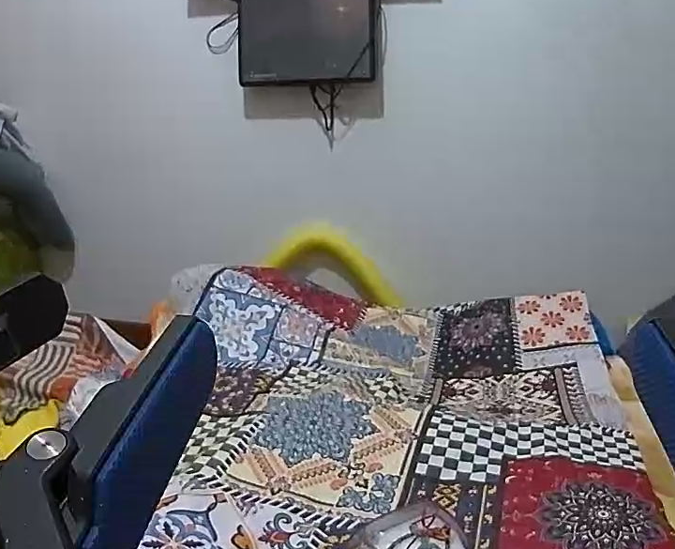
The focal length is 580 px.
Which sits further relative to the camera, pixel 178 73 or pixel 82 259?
pixel 82 259

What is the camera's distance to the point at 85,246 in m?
1.897

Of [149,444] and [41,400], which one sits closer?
[149,444]

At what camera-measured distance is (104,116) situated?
1.735 metres

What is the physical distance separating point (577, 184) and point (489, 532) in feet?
4.293

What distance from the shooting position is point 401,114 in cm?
157.2

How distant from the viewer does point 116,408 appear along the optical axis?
0.114m

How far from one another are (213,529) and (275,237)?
52.37 inches

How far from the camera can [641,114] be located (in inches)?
56.87

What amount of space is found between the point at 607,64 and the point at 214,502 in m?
1.487

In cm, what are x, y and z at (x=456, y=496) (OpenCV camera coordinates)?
(10.4, 21.4, 51.4)

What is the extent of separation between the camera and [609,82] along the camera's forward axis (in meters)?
1.433

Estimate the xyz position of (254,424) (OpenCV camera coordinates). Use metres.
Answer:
(-0.095, 0.169, 0.633)

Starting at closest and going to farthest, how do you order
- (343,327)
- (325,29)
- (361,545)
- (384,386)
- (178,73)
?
1. (361,545)
2. (384,386)
3. (343,327)
4. (325,29)
5. (178,73)

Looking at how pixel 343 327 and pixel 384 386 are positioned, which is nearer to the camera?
pixel 384 386

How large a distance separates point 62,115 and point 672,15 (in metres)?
1.963

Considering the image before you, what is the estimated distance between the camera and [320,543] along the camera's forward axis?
1.571 ft

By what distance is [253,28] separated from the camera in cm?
149.7

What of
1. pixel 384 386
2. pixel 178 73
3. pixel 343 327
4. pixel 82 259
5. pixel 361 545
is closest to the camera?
pixel 361 545

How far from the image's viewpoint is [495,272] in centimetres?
167.2

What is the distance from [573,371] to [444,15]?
3.524 feet

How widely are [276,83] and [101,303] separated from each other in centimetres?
101.4

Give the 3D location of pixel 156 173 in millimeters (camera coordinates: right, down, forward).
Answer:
(-581, -302, 1763)
